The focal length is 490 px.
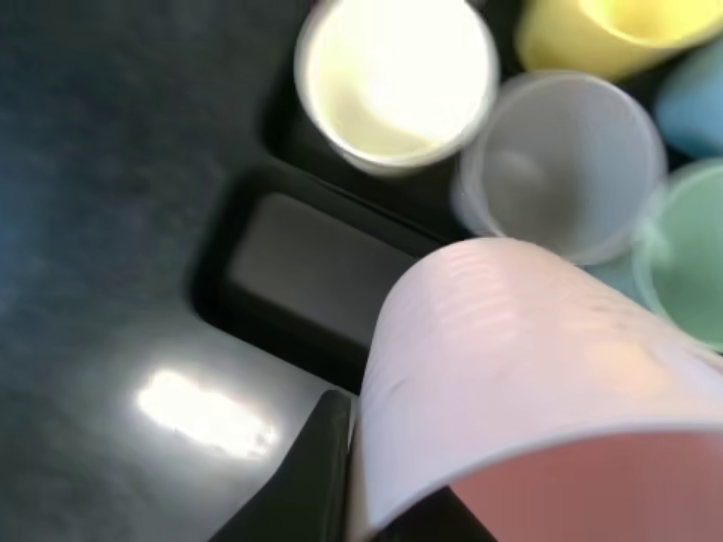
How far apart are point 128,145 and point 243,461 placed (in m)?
0.197

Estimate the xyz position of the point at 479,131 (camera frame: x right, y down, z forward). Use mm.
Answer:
(48, -57, 202)

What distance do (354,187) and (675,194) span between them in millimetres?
155

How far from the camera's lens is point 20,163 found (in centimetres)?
27.6

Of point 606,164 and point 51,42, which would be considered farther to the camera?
point 51,42

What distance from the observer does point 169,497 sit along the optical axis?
274mm

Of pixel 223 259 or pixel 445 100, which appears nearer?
pixel 445 100

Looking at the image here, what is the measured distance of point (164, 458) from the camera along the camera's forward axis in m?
0.275

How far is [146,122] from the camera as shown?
0.281 meters

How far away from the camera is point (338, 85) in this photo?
20.0 cm

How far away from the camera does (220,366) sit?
279mm

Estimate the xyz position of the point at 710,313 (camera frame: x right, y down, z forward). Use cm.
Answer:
(15.6, 1.9, 22.7)

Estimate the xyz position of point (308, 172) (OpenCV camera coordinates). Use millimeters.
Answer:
(-31, -57, 283)

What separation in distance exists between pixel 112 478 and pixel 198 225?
6.11 inches

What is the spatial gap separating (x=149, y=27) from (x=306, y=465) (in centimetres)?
29.7

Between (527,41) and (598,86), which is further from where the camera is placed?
(527,41)

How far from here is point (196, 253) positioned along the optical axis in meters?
0.280

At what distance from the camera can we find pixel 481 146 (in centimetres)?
20.1

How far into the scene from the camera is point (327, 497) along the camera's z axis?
0.065 m

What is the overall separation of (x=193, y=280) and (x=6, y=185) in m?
0.126

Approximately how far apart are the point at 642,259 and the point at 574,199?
0.131 feet
